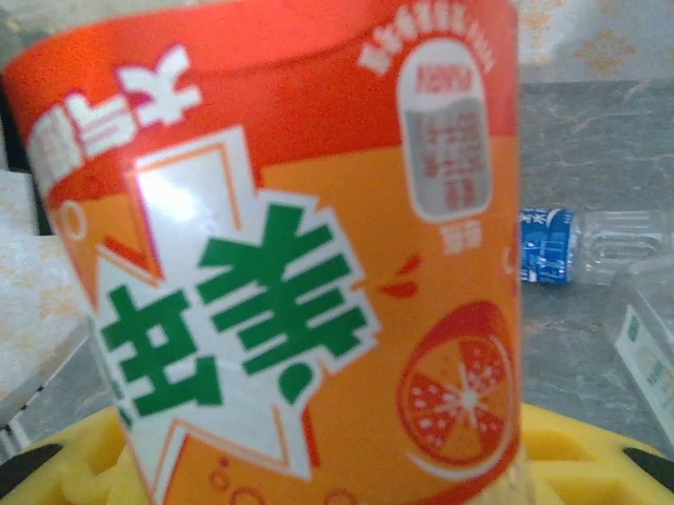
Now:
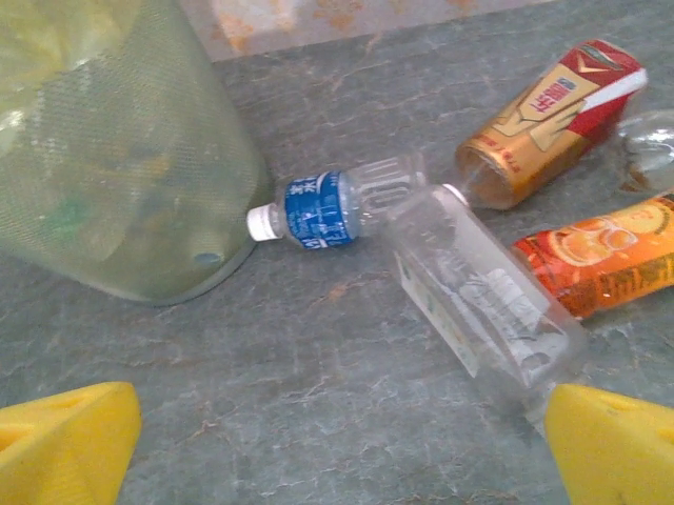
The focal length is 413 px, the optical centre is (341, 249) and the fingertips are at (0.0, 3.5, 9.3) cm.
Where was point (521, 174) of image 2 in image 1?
out of view
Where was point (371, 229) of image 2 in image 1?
[592, 278]
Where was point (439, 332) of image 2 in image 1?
[653, 409]
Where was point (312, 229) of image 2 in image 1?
[529, 260]
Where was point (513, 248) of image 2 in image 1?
out of view
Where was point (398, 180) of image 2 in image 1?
[647, 235]
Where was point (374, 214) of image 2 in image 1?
[604, 263]
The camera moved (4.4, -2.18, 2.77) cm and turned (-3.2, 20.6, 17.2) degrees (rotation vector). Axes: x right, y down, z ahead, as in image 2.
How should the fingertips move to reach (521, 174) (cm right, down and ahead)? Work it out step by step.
Same point in image 1: out of view, so can't triangulate
Depth by eye: about 30.2 cm
Right of the camera = (x - centre x) * depth / focal length = (521 - 341) * 30.2 / 413 = 13.2 cm
Down from the camera = (y - centre y) * depth / focal length = (174 - 249) * 30.2 / 413 = -5.5 cm
Offset = (right, down, depth) - fingertips = (13.2, -5.5, 30.2) - (0.0, 3.5, 9.3) = (13.2, -9.0, 20.9) cm
Between the fingers? no
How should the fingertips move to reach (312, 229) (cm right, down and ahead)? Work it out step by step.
Same point in image 1: (529, 260)
Lens distortion: small
With the camera's turn undone = (529, 260) rotated by (3.2, -20.6, -17.2) degrees = (363, 207)
Parallax in x = 363 - 312 = 51 px
Pixels from centre = 363 - 341 = 22 px
Depth = (focal length * move right - pixels from centre * move ahead) / parallax = (413 * 4.4 - 22 * 2.77) / 51 = (1817.2 - 60.94) / 51 = 1756.26 / 51 = 34.4 cm
Right of the camera = (x - centre x) * depth / focal length = (312 - 341) * 34.4 / 413 = -2.4 cm
Down from the camera = (y - centre y) * depth / focal length = (229 - 249) * 34.4 / 413 = -1.7 cm
Offset = (right, down, depth) - fingertips = (-2.4, -1.7, 34.4) - (0.0, 3.5, 9.3) = (-2.4, -5.2, 25.1) cm
Between the fingers? no
